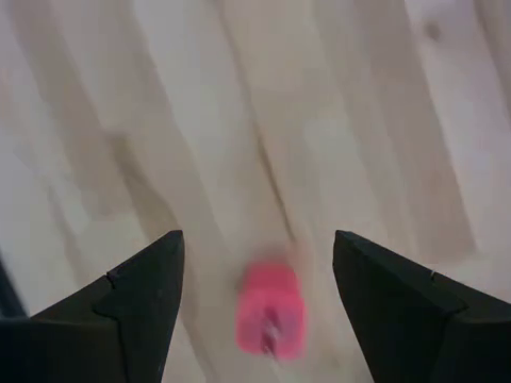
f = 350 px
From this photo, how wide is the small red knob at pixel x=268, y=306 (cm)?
3.6
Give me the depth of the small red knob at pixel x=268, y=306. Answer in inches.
7.0
